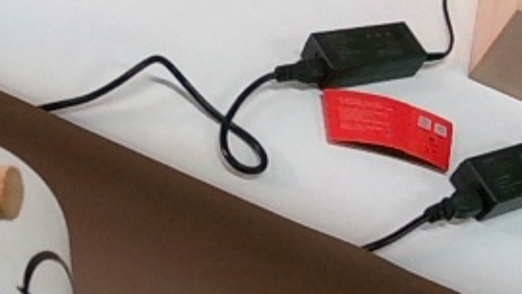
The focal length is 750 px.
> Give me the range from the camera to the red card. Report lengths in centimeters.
63.3
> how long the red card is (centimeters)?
11.5
